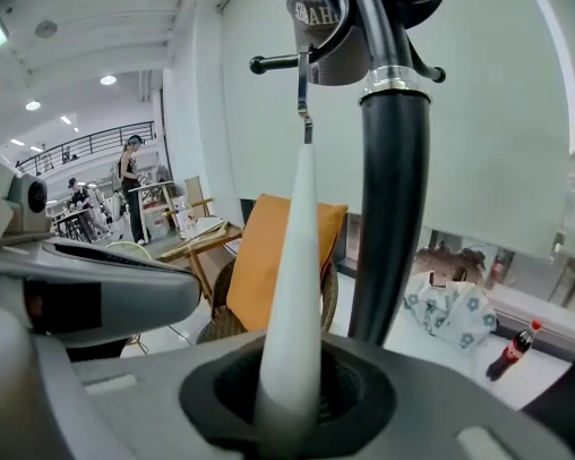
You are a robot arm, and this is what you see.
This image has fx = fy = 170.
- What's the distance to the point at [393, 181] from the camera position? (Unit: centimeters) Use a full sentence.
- The depth of the point at [393, 181] is 10.4 cm.
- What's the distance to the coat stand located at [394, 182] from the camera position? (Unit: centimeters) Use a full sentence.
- The depth of the coat stand located at [394, 182] is 10.4 cm.
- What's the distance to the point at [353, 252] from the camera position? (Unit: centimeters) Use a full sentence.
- The depth of the point at [353, 252] is 91.9 cm.
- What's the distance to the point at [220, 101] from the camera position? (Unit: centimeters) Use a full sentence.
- The depth of the point at [220, 101] is 117.0 cm.
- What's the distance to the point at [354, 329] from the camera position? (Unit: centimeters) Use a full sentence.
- The depth of the point at [354, 329] is 16.6 cm.
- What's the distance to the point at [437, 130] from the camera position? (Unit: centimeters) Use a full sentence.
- The depth of the point at [437, 130] is 35.1 cm.
